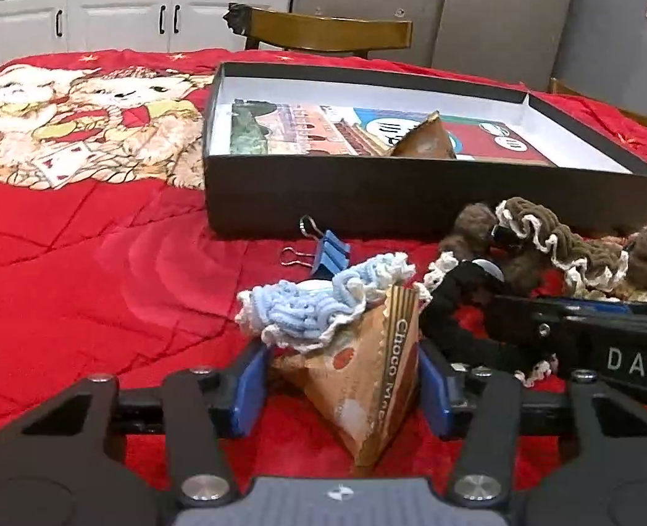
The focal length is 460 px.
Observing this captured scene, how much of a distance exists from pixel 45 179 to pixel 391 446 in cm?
25.7

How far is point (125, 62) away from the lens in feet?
1.59

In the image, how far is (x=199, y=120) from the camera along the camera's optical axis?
1.154 feet

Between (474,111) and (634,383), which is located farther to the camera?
(474,111)

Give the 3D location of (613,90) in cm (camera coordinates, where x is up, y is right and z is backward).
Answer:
(54.8, 92.8, -119.9)

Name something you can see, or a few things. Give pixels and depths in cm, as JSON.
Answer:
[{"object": "blue clip", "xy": [328, 250], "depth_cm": 22.0}, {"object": "red cloth", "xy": [35, 256], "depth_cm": 19.9}, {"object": "choco packet", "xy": [375, 379], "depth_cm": 12.9}, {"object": "box", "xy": [405, 207], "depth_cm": 23.4}, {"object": "blue scrunchie", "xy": [313, 312], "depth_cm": 13.9}]

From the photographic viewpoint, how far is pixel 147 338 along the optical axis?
0.562 feet

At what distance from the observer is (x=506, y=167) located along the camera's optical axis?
0.23m

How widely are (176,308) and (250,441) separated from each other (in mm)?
71

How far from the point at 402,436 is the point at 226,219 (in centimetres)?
13.2

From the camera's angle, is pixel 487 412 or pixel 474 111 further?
pixel 474 111

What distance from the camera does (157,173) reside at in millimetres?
274

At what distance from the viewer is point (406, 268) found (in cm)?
14.4

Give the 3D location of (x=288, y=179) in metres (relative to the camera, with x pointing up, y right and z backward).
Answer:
(0.039, -0.016, -0.213)

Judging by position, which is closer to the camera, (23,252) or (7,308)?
(7,308)

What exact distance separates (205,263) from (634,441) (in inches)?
7.43

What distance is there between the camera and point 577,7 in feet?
4.25

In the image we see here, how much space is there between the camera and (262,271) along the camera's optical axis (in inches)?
8.46
